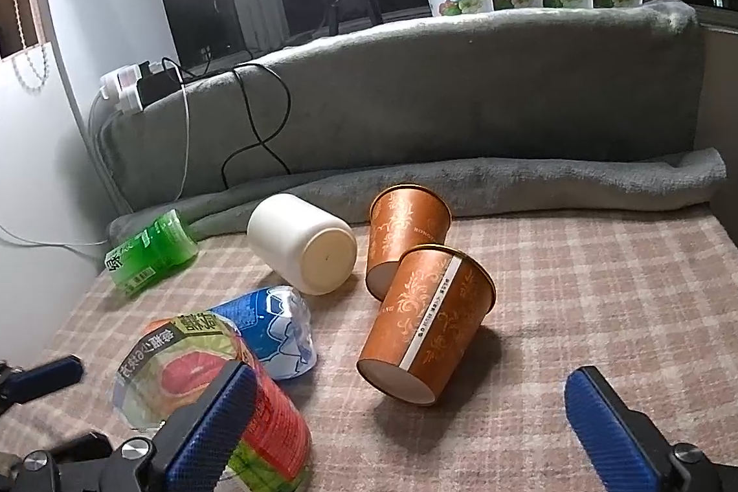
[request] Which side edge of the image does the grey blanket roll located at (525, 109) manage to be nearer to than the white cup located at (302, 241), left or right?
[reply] right
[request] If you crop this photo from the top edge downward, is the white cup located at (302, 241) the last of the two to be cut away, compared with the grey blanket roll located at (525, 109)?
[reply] yes
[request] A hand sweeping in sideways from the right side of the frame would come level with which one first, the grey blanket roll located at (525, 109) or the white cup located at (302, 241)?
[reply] the grey blanket roll
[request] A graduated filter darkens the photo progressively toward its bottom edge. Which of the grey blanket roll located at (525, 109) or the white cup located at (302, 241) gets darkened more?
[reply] the white cup
